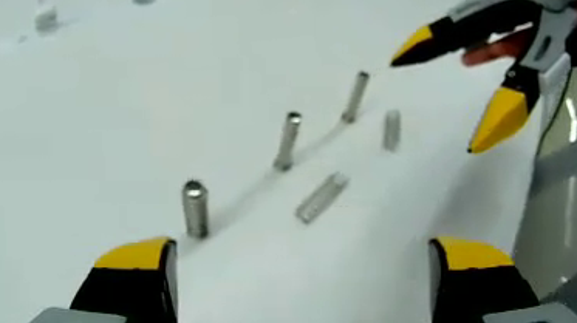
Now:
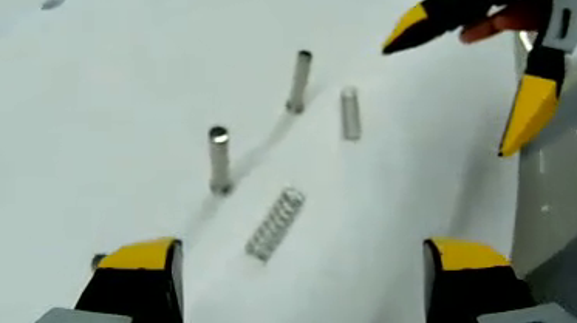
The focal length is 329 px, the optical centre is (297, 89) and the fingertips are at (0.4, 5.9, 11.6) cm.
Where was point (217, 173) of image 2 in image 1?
[282, 153]
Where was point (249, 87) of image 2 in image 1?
[313, 96]
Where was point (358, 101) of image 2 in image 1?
[400, 122]
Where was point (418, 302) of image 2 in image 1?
[425, 299]
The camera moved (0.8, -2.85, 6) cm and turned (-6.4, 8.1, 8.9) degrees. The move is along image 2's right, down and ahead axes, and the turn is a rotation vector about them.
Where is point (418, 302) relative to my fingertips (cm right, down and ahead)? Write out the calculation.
Match in image 1: (425, 299)
Lens distortion: too large to triangulate
Depth by eye ≈ 16.8 cm
Right of the camera ≈ 7.7 cm
Down from the camera ≈ 13.6 cm
From the fingertips = (right, down, depth) − fingertips = (7.7, 13.6, 16.8) − (0.4, 5.9, 11.6) = (7.3, 7.7, 5.2) cm
Between the fingers? no
